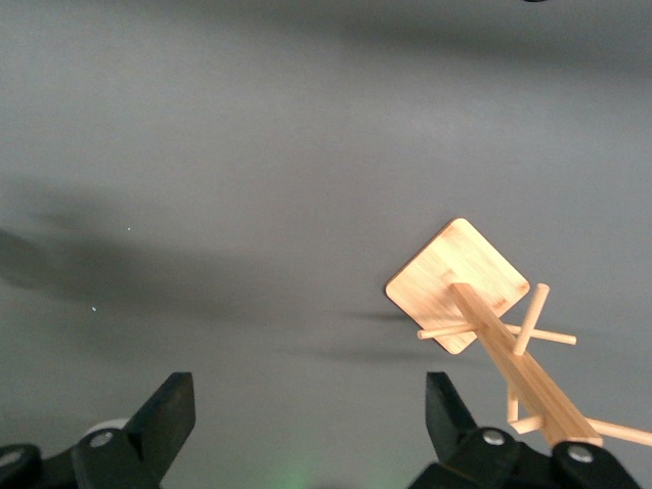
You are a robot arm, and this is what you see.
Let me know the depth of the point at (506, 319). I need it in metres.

0.608 m.

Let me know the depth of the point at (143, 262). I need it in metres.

0.618 m.

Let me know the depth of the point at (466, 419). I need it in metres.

0.115 m.

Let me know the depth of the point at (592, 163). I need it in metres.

0.554 m.

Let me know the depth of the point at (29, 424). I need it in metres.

0.692 m.

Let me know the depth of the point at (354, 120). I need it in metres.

0.557 m.

